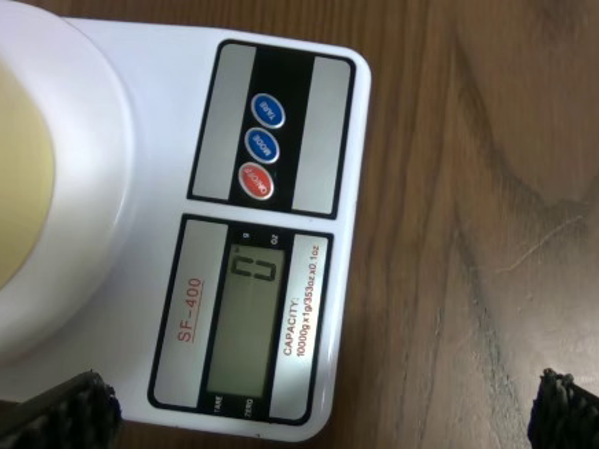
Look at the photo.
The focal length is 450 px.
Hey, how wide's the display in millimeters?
20
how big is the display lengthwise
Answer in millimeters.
52
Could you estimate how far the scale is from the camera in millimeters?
172
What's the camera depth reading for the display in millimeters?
161
